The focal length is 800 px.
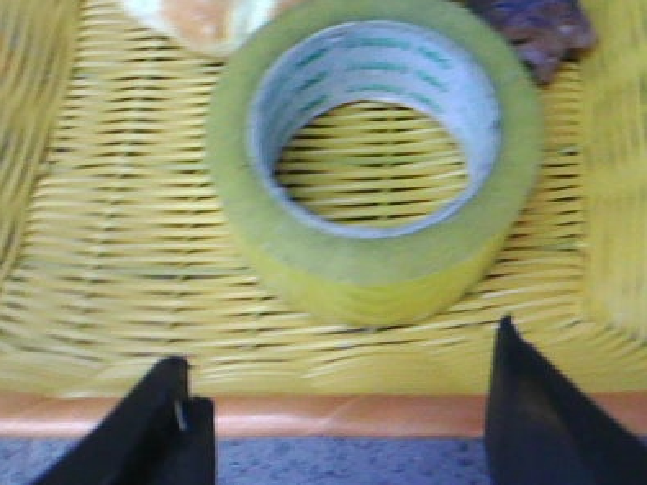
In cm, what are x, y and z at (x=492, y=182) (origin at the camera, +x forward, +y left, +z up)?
(25.5, -5.4, 1.9)

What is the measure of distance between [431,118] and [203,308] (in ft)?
0.380

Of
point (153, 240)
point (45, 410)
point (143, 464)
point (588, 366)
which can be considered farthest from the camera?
point (153, 240)

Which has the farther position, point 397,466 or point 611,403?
point 397,466

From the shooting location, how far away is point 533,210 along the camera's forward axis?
0.303 meters

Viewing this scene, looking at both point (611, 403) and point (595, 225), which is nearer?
point (611, 403)

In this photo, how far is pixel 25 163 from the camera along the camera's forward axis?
311 millimetres

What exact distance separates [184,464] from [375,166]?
0.226 meters

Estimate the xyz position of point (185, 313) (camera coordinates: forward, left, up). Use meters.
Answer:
(0.292, 0.049, -0.025)

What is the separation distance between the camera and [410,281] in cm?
24.6

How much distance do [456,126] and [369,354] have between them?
0.089 m

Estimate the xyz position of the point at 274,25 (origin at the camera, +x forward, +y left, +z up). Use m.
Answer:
(0.282, 0.017, 0.077)

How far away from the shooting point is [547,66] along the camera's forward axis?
1.014 ft

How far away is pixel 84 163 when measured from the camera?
1.040 ft

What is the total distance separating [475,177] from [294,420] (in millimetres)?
98

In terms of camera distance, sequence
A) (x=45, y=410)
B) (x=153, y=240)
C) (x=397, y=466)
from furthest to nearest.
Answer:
1. (x=153, y=240)
2. (x=397, y=466)
3. (x=45, y=410)

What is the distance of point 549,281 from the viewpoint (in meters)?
0.291

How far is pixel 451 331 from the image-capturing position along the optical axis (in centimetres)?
28.5

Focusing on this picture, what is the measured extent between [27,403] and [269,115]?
0.119m

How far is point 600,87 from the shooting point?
1.026 ft

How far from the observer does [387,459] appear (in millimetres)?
280

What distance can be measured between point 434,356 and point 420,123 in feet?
0.321
